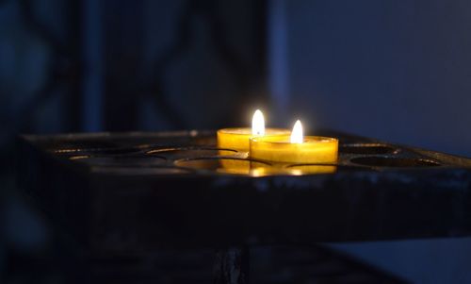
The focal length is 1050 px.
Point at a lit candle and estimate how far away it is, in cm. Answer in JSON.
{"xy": [295, 148], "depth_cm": 46.5}
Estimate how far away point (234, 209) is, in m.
0.408
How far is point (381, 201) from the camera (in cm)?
42.1
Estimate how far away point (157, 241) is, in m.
0.401
